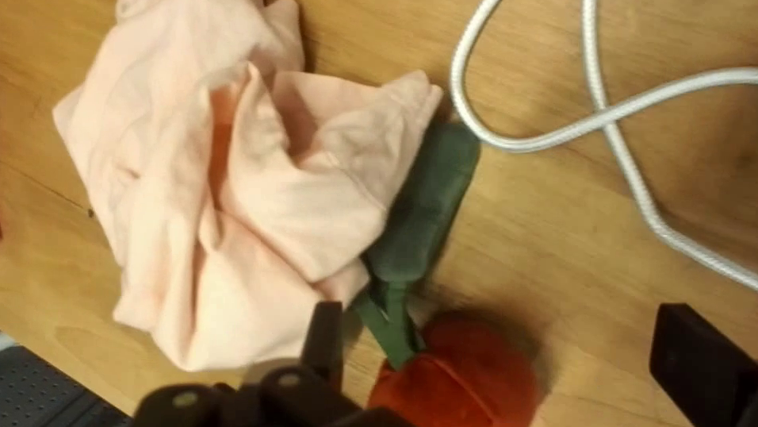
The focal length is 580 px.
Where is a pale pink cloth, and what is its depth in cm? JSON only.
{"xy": [241, 154], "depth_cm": 23.6}
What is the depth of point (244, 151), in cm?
23.6
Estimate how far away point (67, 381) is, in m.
1.16
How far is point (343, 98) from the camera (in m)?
0.25
